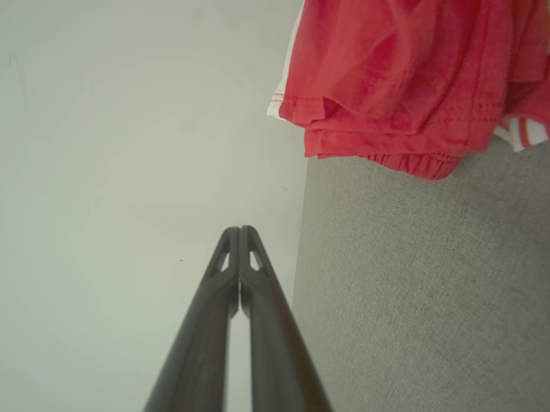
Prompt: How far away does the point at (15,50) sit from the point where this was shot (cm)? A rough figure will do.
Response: 49 cm

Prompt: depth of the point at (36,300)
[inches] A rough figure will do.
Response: 25 in

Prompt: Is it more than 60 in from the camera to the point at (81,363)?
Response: no

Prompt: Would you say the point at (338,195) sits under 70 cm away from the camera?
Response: yes

